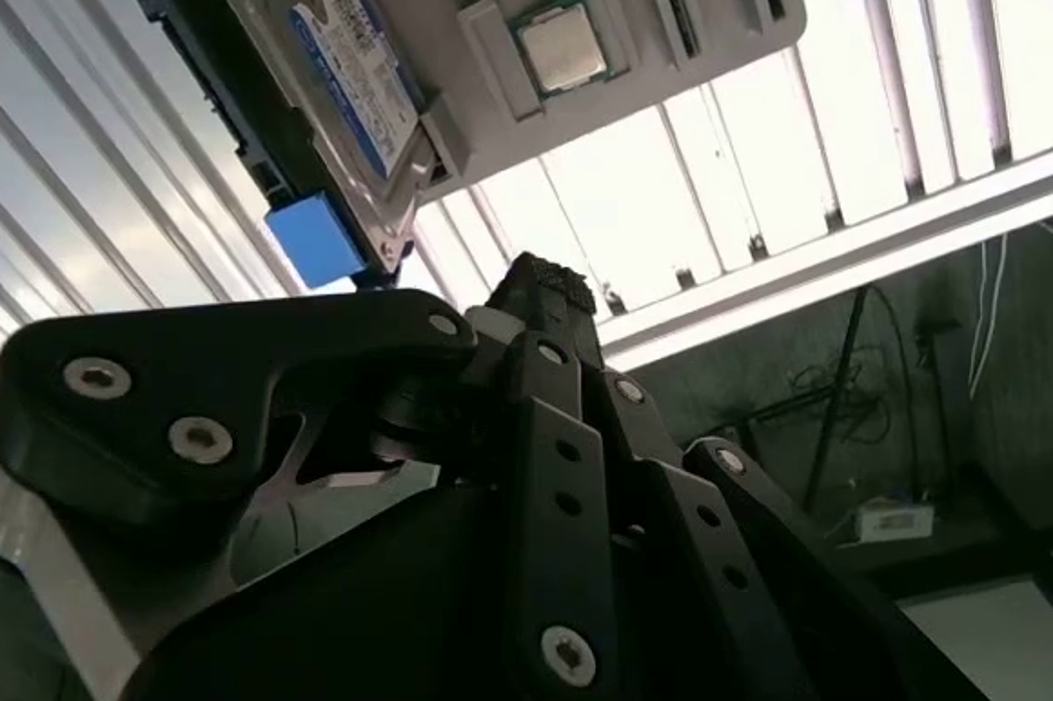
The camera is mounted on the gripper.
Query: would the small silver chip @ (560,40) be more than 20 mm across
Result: Yep
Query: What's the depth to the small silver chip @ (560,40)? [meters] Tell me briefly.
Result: From the viewpoint of this photo, the small silver chip @ (560,40) is 0.313 m away.
